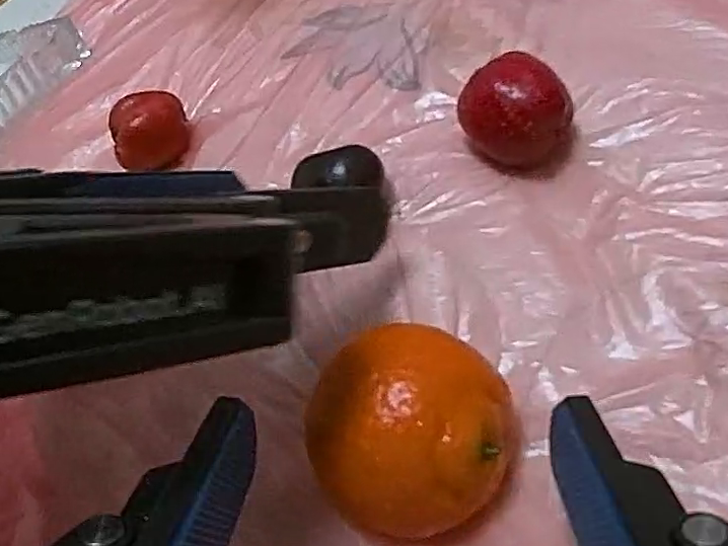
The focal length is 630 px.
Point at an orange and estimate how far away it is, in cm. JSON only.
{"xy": [409, 429], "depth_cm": 11.2}
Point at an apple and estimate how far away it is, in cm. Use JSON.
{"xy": [515, 107], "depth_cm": 17.5}
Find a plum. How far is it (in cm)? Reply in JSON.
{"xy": [338, 171], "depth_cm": 17.9}
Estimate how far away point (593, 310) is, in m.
0.148
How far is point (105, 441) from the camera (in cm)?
15.1
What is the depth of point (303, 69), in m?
0.244
